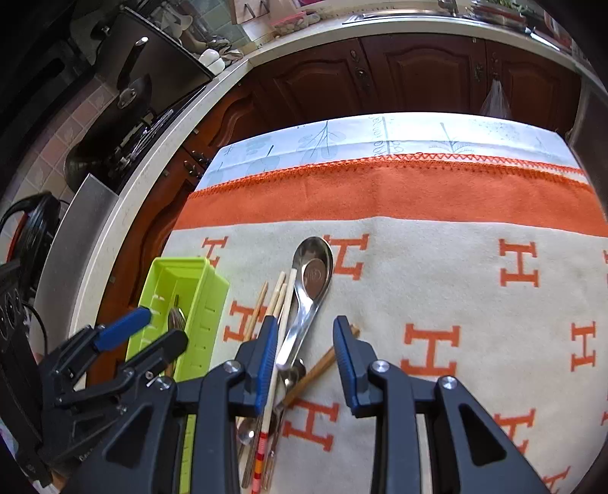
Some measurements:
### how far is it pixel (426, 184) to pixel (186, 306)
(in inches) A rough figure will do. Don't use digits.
Twelve inches

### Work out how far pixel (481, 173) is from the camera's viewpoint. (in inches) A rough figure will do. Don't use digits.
Seven inches

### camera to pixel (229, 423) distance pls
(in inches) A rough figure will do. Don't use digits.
Two inches

